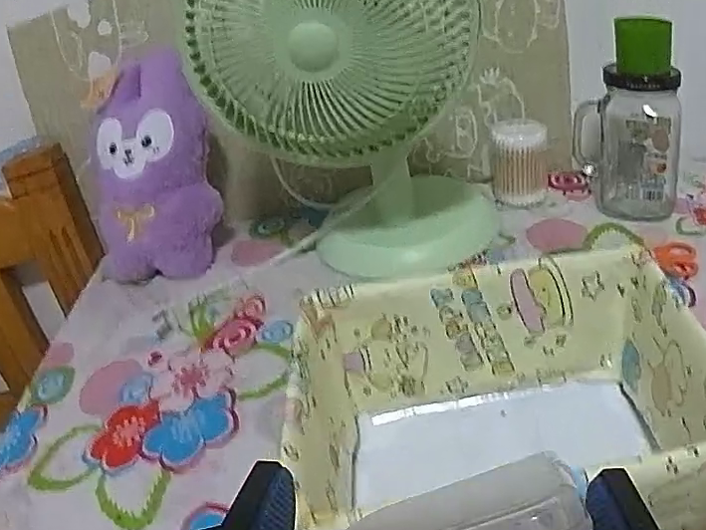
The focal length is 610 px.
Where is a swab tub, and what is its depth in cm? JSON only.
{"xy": [520, 164], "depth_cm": 58.5}
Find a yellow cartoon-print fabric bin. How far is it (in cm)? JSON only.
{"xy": [510, 309], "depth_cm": 34.6}
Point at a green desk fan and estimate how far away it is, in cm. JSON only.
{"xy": [331, 50], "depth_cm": 36.8}
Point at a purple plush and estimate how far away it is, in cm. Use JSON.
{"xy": [151, 169], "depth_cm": 52.2}
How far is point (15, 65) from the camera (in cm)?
51.8
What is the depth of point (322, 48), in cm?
36.6
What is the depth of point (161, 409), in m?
0.418
